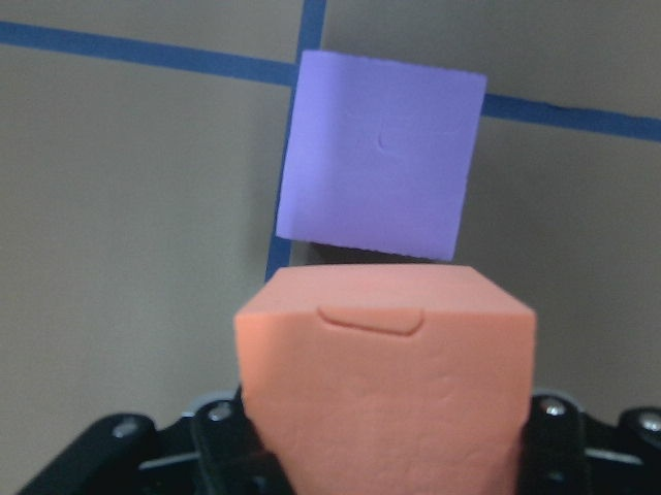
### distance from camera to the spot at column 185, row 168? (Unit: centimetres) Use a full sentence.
The range from the camera to the spot at column 185, row 168 is 21.8 centimetres.

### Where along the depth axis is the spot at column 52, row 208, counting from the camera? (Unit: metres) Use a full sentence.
Seen from the camera, the spot at column 52, row 208 lies at a depth of 0.220 metres.

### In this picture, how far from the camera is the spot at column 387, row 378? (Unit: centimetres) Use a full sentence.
Along the camera's viewing axis, the spot at column 387, row 378 is 10.0 centimetres out.

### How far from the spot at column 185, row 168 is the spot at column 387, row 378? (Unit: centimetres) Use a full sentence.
Going straight from the spot at column 387, row 378 to the spot at column 185, row 168 covers 15.5 centimetres.

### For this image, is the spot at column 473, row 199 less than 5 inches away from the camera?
No.

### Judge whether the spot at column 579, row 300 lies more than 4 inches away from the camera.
Yes.

